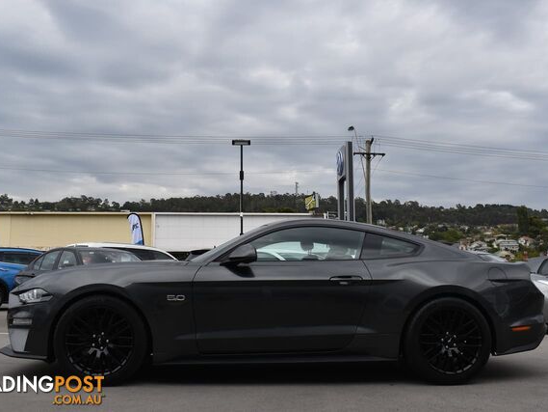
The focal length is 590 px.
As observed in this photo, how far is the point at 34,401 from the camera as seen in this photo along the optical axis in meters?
4.53

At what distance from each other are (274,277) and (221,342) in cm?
68

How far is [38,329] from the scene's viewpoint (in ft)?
16.0

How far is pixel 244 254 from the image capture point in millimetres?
4907

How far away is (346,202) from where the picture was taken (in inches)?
1158

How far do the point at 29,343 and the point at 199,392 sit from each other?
147cm

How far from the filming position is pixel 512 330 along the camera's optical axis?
5158mm

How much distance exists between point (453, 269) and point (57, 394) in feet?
11.3

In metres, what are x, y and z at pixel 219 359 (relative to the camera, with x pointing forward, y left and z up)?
(4.89, 0.45, -1.26)

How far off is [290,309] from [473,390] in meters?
1.66

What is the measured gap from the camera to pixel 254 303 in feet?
16.1

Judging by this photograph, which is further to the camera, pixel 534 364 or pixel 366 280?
pixel 534 364

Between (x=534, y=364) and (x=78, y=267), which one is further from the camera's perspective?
(x=534, y=364)

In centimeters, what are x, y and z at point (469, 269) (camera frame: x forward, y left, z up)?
(521, -170, -55)

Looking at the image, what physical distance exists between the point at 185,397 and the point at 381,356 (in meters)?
1.66

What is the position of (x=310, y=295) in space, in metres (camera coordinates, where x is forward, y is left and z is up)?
(4.95, -0.30, -0.75)

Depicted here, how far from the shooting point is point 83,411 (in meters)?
4.25

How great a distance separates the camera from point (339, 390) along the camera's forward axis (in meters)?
4.94

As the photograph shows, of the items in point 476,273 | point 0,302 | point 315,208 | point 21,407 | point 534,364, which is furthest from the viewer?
point 315,208

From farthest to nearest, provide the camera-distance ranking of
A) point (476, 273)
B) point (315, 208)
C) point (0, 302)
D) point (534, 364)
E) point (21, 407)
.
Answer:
1. point (315, 208)
2. point (0, 302)
3. point (534, 364)
4. point (476, 273)
5. point (21, 407)

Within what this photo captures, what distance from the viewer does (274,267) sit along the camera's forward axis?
5.04m

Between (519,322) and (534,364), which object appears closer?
(519,322)

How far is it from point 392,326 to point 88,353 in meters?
2.54
